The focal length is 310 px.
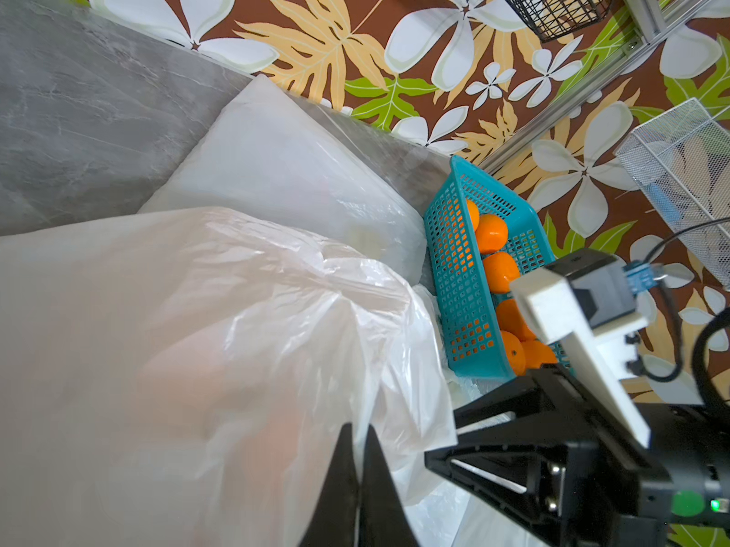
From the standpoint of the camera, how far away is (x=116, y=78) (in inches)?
12.84

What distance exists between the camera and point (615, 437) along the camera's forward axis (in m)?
0.156

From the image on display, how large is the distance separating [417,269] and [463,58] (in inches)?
15.20

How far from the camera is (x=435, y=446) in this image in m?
0.188

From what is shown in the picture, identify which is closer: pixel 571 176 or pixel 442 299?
pixel 442 299

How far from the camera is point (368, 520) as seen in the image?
2.43 inches

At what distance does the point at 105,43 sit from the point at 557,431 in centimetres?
53.6

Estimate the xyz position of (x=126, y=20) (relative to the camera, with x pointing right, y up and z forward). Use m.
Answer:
(-0.308, 0.306, 0.382)

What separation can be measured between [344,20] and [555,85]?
50.0 cm

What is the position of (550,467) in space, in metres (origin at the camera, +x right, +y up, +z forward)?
(0.093, -0.091, 0.158)

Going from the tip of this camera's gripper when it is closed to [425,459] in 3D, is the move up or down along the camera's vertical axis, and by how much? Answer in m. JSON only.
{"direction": "down", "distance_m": 0.057}

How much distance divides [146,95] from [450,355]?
0.478 meters

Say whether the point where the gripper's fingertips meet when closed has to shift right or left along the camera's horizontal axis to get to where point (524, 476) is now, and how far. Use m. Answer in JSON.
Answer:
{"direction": "right", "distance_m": 0.090}

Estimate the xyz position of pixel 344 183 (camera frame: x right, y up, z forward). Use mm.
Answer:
(-31, 122, 444)

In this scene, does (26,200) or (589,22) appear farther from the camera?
(589,22)

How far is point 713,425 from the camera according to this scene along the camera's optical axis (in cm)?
16.9

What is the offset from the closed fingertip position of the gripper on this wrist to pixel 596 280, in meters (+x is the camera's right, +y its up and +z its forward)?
(0.112, 0.046, 0.053)

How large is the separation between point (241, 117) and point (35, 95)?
0.607ft

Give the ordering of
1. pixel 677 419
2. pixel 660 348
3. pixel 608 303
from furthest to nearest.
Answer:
pixel 660 348
pixel 677 419
pixel 608 303

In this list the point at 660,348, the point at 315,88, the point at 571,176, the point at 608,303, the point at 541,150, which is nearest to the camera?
the point at 608,303

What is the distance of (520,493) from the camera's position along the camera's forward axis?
175mm

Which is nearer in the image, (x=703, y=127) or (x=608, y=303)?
(x=608, y=303)

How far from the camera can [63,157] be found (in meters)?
0.267

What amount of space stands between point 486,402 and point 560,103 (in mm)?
769

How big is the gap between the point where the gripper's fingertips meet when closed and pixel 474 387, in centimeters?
38.9

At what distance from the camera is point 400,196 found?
0.519 metres

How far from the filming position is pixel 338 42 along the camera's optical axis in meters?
0.480
